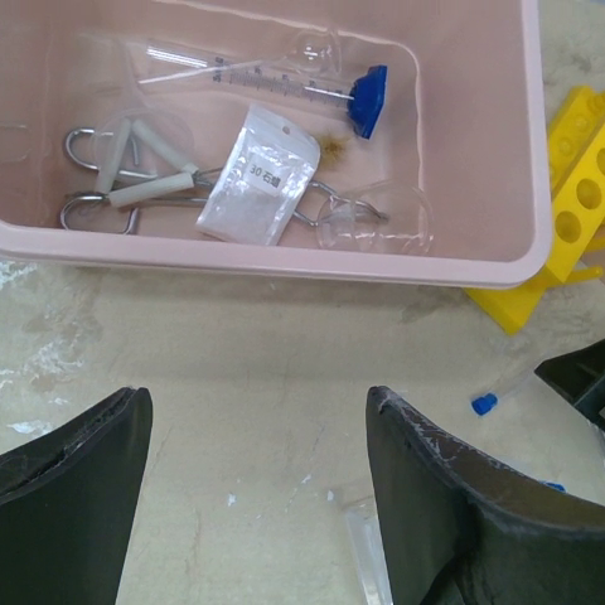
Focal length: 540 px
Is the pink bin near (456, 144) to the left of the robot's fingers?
No
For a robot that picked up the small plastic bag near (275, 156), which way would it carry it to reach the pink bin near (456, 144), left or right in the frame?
Right
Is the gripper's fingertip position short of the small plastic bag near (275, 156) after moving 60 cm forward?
No
